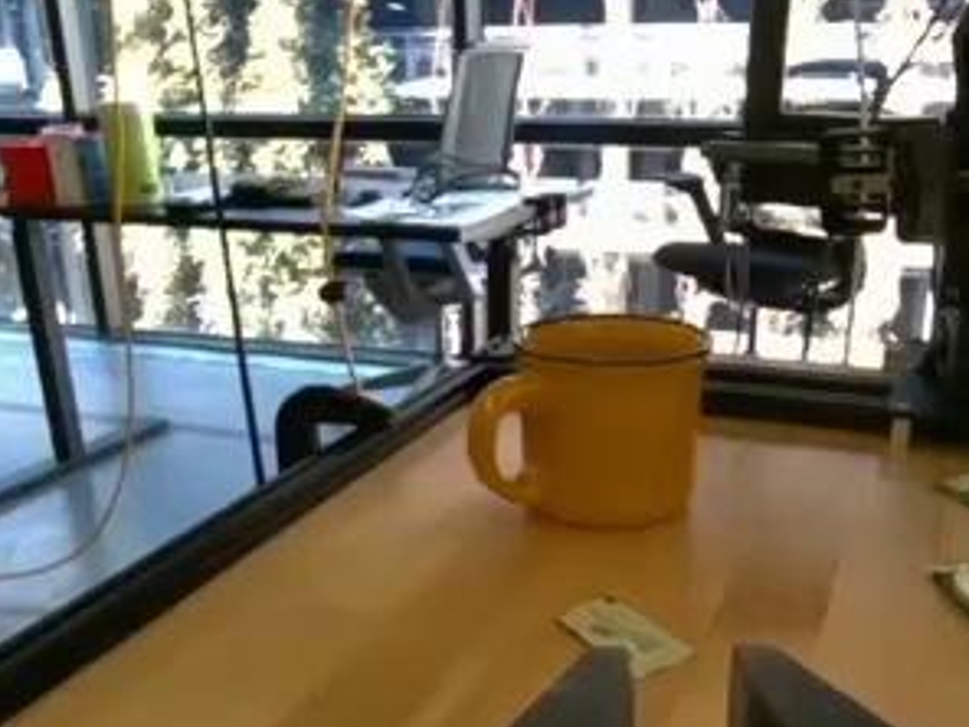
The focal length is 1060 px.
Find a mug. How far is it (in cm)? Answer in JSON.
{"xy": [600, 394], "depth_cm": 54.7}
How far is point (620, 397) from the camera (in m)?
0.55
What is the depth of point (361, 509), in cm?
60.6
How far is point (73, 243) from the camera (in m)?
3.85
